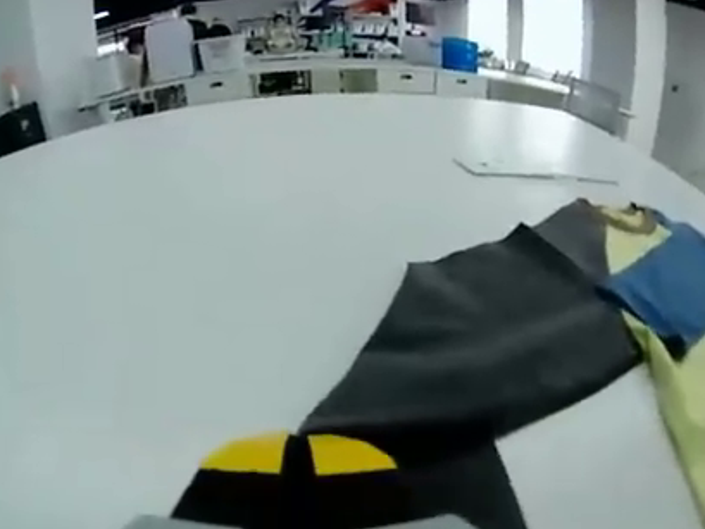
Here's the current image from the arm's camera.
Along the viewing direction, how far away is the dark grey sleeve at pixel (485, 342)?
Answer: The camera is 0.180m from the dark grey sleeve at pixel (485, 342).
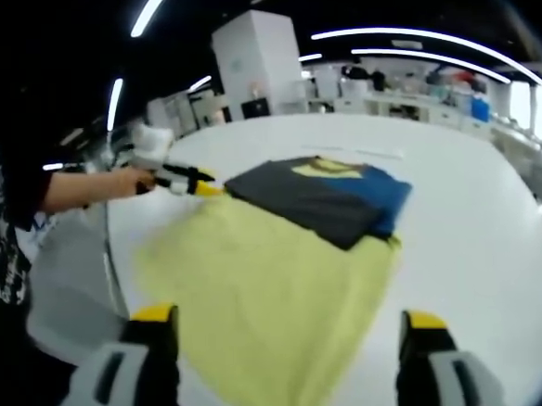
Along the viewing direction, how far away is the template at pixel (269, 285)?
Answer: The camera is 0.194m from the template at pixel (269, 285).
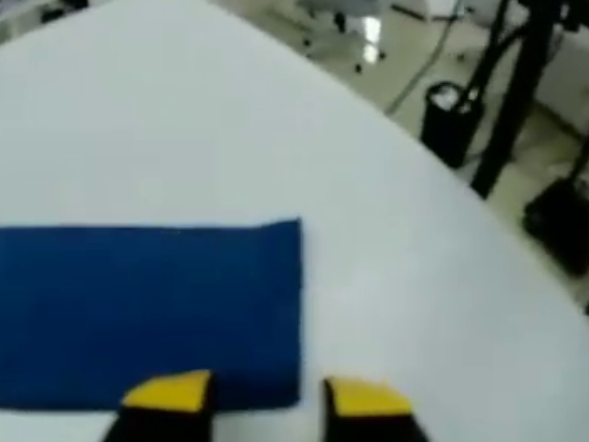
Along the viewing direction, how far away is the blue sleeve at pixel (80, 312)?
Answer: The camera is 0.139m from the blue sleeve at pixel (80, 312).
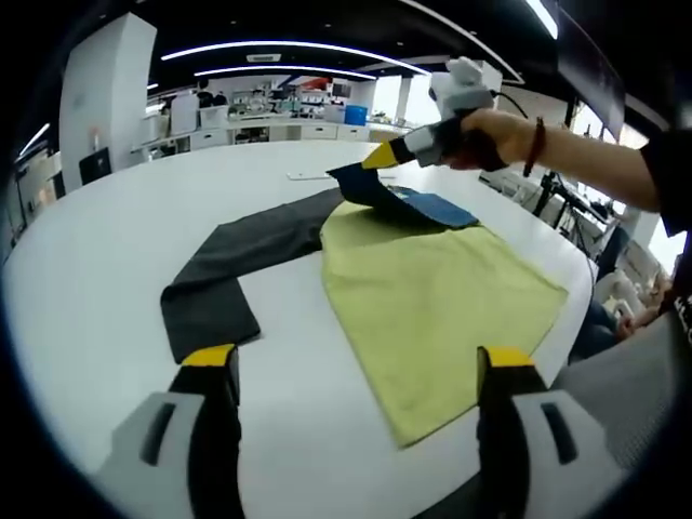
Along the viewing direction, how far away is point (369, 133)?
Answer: The camera is 2.429m from point (369, 133).
